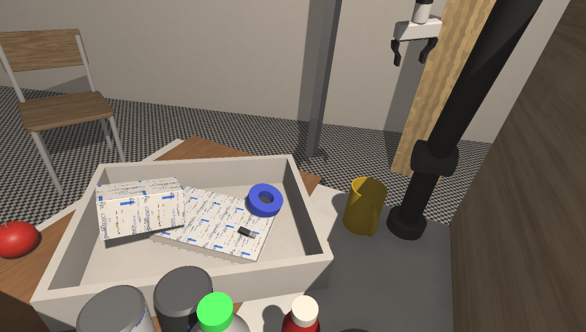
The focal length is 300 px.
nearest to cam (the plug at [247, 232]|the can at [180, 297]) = The can.
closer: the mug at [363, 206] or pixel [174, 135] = The mug at [363, 206].
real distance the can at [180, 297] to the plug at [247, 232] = 20.5 centimetres.
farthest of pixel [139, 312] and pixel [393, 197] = Pixel [393, 197].
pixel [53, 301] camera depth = 37.7 centimetres.
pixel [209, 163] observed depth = 64.7 centimetres.
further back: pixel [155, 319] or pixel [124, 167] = Pixel [124, 167].
